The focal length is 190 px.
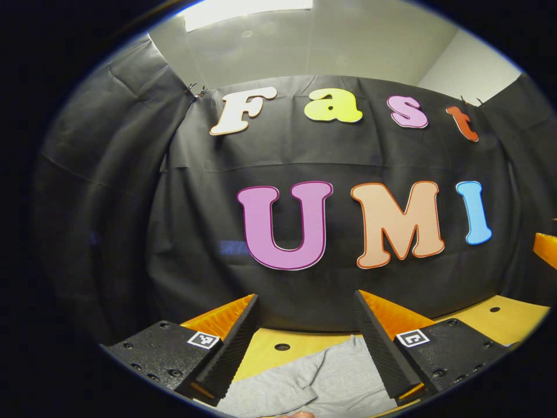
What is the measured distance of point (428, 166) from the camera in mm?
517

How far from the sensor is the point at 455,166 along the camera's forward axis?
480 millimetres

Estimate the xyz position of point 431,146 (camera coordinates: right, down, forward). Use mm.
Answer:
(613, -304, 524)

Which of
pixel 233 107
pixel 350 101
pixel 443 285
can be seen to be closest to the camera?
pixel 443 285

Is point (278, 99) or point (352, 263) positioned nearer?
point (352, 263)

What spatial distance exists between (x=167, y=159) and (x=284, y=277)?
2.279ft

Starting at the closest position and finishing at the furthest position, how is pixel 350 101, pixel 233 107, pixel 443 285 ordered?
pixel 443 285, pixel 350 101, pixel 233 107

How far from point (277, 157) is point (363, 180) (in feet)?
1.01

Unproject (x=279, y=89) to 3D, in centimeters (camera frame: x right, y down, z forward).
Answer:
(-2.2, -64.6, 72.0)

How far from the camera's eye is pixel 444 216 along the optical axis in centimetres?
46.4

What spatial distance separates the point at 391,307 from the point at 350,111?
0.77 meters

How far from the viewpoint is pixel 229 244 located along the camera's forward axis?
610 millimetres

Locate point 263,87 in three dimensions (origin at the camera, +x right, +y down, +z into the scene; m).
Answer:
(-0.104, -0.679, 0.739)

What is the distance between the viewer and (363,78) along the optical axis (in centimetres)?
65.3

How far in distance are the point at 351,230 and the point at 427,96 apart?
0.93m

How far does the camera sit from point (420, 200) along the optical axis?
0.50m

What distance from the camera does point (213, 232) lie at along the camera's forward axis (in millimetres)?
622

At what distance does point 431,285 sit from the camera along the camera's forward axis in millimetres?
428

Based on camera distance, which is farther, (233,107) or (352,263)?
(233,107)

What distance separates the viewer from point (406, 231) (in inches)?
19.44

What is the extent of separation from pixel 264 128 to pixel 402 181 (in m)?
0.57

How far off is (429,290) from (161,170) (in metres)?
1.15
